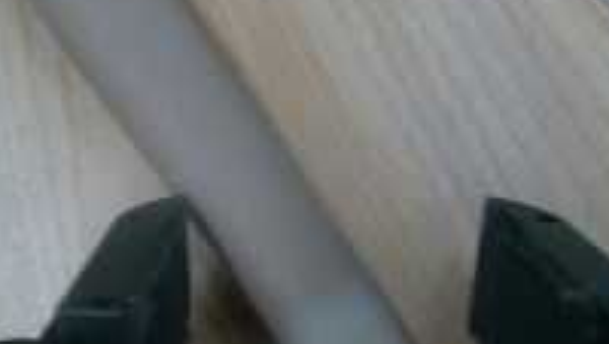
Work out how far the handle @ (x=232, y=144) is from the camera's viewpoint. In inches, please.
4.0 inches.

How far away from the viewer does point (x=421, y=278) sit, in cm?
11.2 centimeters.

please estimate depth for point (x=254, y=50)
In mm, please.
130 millimeters.

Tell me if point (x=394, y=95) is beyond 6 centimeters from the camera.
Yes.

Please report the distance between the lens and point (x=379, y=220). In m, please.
0.116 meters.

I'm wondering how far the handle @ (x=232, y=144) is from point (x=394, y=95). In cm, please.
3.8 centimeters.

